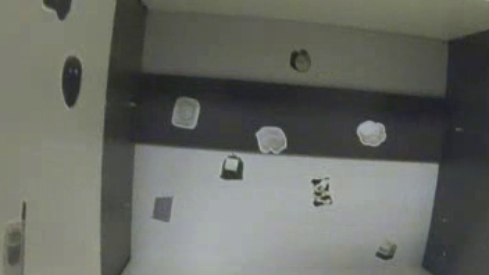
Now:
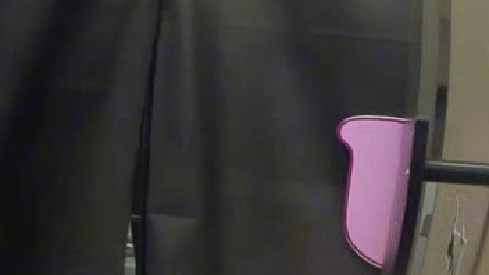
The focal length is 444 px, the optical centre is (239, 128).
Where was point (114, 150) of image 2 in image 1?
out of view
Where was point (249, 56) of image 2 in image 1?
out of view
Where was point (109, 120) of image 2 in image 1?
out of view
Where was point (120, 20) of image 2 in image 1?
out of view
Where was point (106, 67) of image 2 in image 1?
out of view
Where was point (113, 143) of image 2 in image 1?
out of view
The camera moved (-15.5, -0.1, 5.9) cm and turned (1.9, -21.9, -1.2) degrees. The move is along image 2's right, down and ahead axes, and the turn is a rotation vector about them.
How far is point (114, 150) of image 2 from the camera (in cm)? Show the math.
Match in image 1: out of view, so can't triangulate
Estimated depth ≈ 63.5 cm
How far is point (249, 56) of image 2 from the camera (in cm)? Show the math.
Match in image 1: out of view, so can't triangulate
Estimated depth ≈ 73.1 cm
